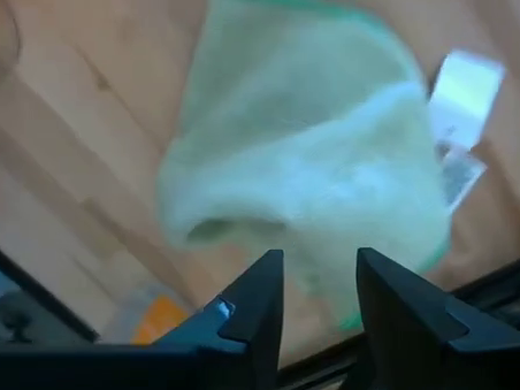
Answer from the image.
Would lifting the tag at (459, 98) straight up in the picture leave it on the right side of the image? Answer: yes
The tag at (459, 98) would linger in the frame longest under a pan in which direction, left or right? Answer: right
